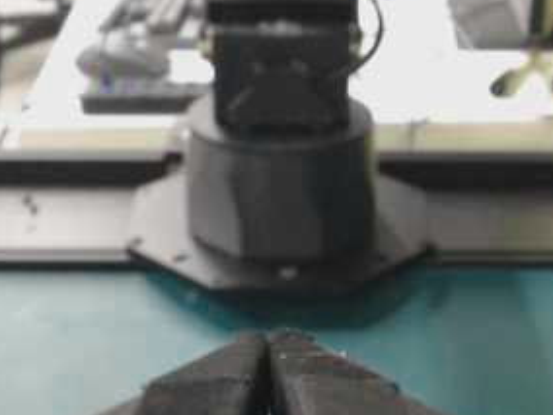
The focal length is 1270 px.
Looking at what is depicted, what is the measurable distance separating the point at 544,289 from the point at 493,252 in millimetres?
52

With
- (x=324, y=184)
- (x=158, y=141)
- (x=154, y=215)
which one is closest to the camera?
(x=324, y=184)

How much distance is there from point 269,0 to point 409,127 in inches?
15.37

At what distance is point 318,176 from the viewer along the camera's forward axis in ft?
2.488

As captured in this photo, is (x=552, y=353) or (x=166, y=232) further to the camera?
(x=166, y=232)

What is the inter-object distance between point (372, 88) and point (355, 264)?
1.371ft

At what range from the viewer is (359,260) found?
2.620 ft

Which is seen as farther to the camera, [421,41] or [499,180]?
[421,41]

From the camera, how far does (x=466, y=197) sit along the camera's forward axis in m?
0.928

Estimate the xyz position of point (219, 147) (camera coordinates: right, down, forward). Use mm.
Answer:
(-34, -35, 758)

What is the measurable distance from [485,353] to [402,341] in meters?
0.049

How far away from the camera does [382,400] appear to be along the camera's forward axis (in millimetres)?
121

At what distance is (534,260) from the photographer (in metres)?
0.831

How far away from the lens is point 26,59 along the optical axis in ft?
12.220

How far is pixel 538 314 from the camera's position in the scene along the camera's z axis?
0.768 metres

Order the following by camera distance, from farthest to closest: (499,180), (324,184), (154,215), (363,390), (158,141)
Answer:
1. (158,141)
2. (499,180)
3. (154,215)
4. (324,184)
5. (363,390)

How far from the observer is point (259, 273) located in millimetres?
780

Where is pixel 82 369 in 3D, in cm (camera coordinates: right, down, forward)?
(-11.0, 9.1, 71.4)

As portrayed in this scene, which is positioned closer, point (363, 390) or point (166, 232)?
point (363, 390)

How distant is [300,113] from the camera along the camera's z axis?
0.745 m

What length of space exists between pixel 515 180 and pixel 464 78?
27.7 cm

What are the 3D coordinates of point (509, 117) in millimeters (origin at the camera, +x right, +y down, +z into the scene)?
(203, -78, 1115)

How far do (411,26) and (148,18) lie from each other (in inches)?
10.95
